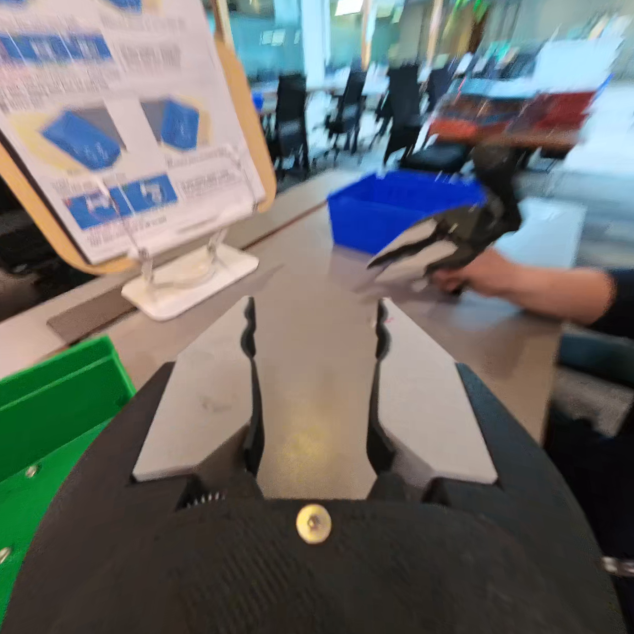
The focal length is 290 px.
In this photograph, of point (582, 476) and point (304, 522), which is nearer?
point (304, 522)

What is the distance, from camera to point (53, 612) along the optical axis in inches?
1.66

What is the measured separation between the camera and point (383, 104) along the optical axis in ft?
14.075

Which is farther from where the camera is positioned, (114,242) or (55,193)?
(114,242)

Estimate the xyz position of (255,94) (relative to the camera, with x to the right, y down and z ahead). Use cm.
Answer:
(-57.5, -211.1, 278.3)

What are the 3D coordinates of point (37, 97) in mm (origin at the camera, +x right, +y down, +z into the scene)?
(-288, -227, 304)

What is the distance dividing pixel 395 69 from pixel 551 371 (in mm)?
2487

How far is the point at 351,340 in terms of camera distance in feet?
1.369

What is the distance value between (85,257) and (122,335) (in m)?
0.145

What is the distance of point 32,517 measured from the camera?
0.260 m

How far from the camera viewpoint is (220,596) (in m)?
0.041

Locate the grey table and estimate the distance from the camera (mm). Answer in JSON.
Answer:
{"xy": [474, 337], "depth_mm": 407}

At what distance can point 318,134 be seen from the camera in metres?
4.609

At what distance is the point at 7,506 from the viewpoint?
0.880 ft

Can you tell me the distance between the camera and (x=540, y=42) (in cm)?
494.0

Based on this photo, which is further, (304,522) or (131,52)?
(131,52)

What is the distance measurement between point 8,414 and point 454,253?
492mm

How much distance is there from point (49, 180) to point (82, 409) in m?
0.255

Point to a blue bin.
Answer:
(393, 208)
